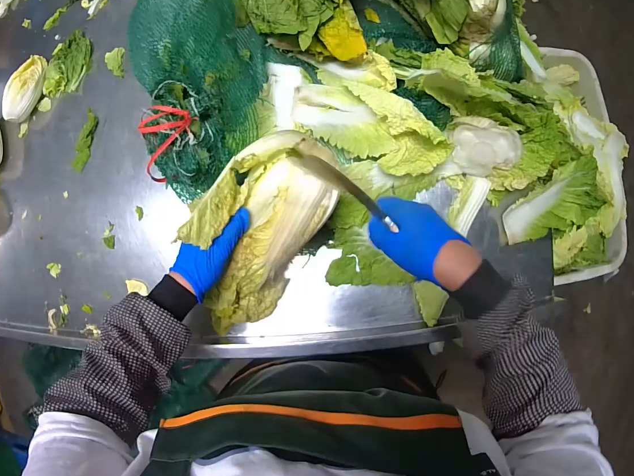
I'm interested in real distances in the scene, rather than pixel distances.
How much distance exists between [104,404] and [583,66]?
3.674 ft

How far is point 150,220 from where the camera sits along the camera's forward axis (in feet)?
1.650

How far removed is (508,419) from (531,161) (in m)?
0.334

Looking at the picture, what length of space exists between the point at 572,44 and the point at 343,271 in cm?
145.5

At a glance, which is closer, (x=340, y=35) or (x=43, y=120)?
(x=340, y=35)

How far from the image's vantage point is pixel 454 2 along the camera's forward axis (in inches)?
13.91

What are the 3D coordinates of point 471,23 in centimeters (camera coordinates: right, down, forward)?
(21.7, -28.7, 37.7)

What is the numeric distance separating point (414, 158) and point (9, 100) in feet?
2.504

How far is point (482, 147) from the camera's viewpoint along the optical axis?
1.417ft

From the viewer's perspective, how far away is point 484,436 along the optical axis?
22.0 cm

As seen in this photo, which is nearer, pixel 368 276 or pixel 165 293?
pixel 165 293

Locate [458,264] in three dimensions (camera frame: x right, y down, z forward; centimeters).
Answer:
(12.9, 2.5, 30.0)

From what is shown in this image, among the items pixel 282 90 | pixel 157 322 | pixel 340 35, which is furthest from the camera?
pixel 282 90

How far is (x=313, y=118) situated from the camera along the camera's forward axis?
475 millimetres

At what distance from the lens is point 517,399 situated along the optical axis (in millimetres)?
274

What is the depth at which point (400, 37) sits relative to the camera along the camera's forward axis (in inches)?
18.19

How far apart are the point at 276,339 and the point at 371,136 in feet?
1.043

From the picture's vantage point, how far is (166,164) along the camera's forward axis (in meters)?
0.446

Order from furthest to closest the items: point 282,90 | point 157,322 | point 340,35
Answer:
point 282,90
point 340,35
point 157,322

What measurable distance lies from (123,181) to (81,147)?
4.42 inches

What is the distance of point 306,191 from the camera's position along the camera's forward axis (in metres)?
0.369

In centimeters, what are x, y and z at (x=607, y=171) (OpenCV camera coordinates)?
(70.2, -14.6, 61.2)

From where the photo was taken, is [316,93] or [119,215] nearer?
[316,93]
